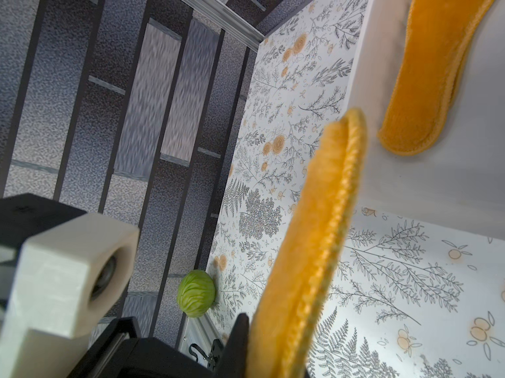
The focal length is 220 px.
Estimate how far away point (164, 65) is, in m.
0.56
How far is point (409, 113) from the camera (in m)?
0.24
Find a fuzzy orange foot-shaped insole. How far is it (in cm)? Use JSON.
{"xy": [443, 22], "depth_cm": 22.4}
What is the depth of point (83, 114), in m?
0.49
